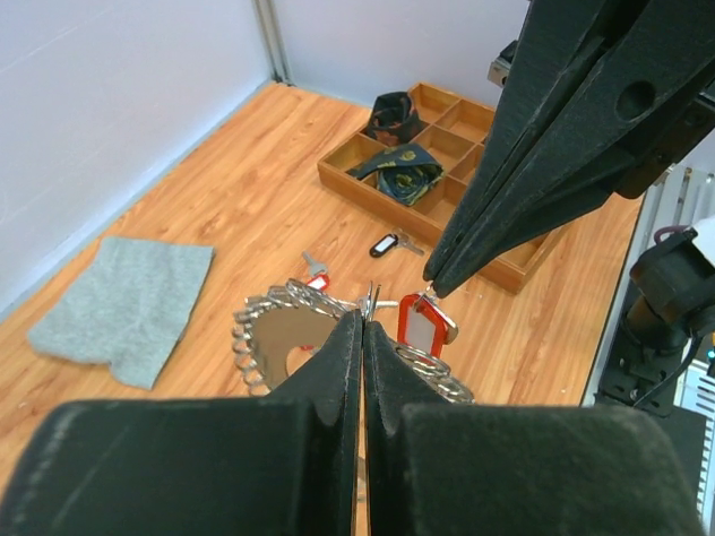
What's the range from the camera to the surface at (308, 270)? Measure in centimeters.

61.1 centimeters.

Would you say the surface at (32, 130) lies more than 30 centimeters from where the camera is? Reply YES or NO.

YES.

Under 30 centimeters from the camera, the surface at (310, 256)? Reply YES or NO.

NO.

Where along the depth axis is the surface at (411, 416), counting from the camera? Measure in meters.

0.035 meters.

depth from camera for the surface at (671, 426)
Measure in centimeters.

44.7 centimeters.

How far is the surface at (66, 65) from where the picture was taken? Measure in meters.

0.590 meters.

